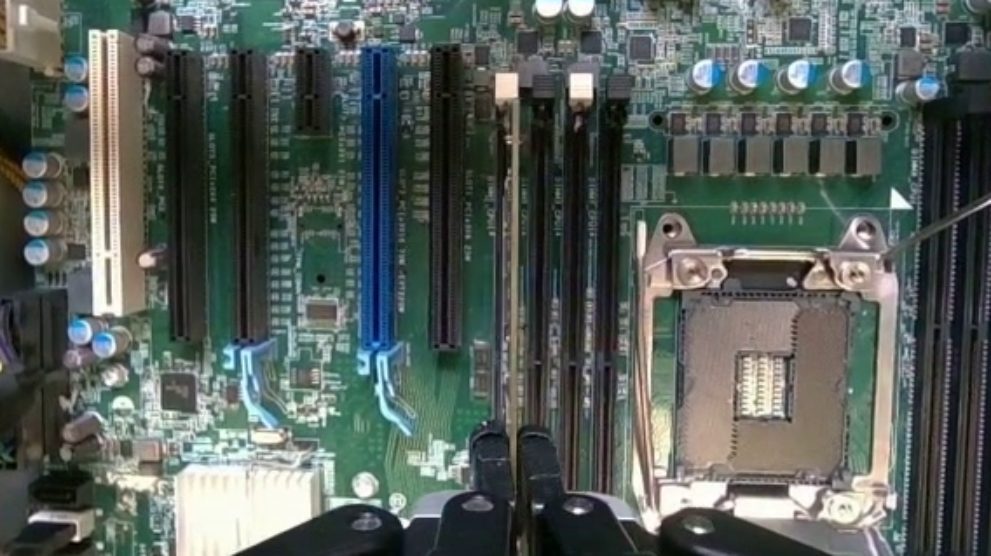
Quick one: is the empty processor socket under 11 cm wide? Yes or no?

Yes

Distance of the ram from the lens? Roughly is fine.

21 cm

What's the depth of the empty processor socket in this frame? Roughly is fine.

21 cm

